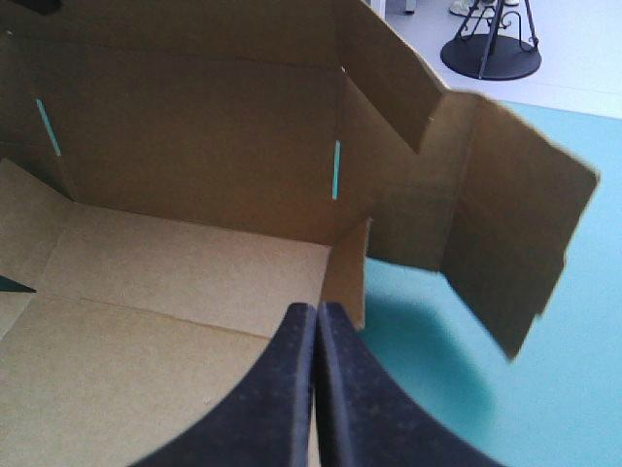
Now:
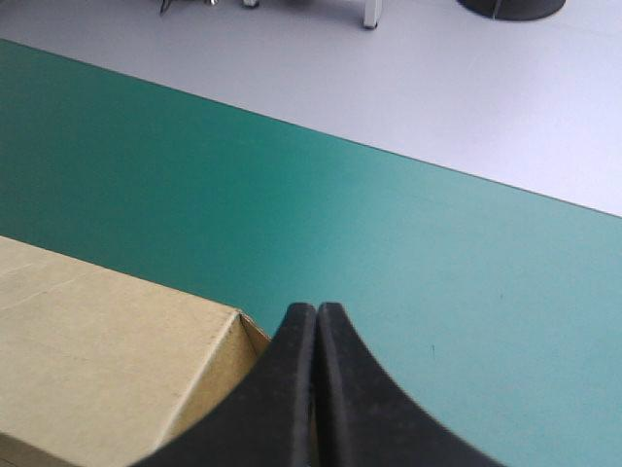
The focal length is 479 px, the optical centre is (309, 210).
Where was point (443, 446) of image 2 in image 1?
on the gripper
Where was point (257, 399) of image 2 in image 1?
on the gripper
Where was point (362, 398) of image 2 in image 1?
on the gripper
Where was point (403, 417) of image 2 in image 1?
on the gripper
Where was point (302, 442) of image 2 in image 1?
on the gripper
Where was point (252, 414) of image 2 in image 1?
on the gripper
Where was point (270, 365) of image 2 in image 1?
on the gripper
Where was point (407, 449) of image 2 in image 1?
on the gripper
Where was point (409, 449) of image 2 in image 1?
on the gripper
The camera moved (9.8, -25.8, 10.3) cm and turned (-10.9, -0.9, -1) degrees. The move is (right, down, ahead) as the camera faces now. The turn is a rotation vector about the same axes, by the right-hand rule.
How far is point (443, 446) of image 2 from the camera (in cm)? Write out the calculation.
Match in image 1: it moves with the camera, so can't triangulate
Estimated depth ≈ 6.4 cm
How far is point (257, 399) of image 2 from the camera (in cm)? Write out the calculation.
Match in image 1: it moves with the camera, so can't triangulate
Estimated depth ≈ 7.6 cm
